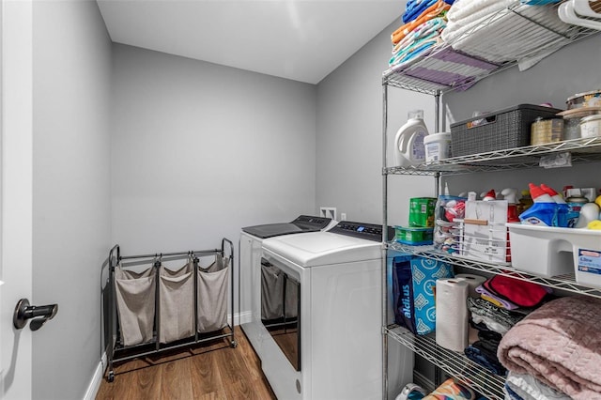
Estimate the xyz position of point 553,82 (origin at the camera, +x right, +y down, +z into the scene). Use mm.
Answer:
(1012, -471, 1106)

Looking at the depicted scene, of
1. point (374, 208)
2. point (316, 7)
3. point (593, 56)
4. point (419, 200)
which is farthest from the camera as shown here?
point (374, 208)

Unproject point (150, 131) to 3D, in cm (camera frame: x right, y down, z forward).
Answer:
(-126, -57, 232)

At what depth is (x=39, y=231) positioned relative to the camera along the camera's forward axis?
3.43 ft

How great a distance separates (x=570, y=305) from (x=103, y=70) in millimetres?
2794

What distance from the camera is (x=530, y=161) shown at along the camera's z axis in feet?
3.70

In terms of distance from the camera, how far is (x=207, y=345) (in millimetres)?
2295

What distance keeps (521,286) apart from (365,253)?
0.63m

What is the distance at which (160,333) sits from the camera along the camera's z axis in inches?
81.7

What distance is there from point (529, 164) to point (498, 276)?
496mm

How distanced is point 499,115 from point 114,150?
2.52 meters

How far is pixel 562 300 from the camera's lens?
3.05 feet

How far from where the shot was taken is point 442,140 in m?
1.19

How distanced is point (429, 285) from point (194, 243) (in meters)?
1.92

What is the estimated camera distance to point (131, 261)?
228cm

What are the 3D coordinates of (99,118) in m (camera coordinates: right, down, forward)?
(-1.35, -0.55, 1.86)

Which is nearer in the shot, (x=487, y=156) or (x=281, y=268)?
(x=487, y=156)

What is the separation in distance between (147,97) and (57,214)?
146 cm

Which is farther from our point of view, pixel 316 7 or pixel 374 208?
pixel 374 208

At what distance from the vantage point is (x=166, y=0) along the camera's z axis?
1738 mm

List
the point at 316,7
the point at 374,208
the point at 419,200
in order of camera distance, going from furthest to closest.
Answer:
1. the point at 374,208
2. the point at 316,7
3. the point at 419,200

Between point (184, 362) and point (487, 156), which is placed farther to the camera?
point (184, 362)

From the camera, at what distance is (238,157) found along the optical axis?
262 centimetres
